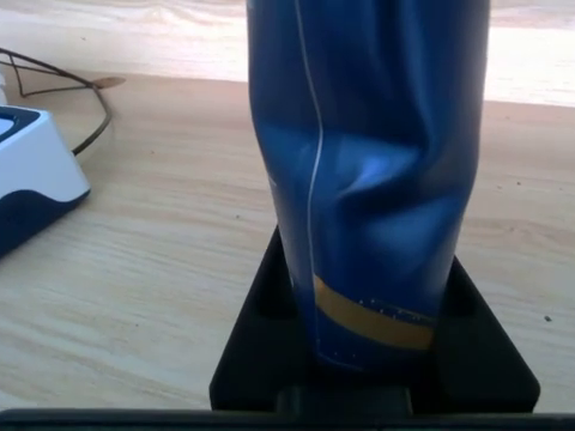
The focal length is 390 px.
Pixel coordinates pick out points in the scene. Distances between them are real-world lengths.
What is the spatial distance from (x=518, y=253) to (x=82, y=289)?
0.867 feet

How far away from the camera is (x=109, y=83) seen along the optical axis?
55.2 cm

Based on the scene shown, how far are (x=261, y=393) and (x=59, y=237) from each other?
264 millimetres

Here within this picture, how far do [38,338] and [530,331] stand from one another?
25.4 cm

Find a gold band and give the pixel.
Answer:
[374, 317]

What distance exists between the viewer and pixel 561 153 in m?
0.310

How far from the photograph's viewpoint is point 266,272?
0.093 metres

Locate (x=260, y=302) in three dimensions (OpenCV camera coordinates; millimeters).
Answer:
(-6, 19, 85)

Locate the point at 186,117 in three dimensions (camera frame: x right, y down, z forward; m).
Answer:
(-0.108, -0.105, 0.434)

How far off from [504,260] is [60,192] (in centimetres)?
30.1

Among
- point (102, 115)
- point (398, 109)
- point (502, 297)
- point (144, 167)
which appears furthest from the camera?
point (102, 115)

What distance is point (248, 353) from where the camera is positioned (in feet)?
0.244

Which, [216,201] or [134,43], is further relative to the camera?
[134,43]

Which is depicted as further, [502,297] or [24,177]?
[24,177]

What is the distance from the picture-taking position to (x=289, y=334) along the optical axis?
0.254ft

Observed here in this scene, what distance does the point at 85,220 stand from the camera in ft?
0.972

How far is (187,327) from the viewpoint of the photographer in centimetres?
21.3

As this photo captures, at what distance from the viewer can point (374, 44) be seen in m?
0.044
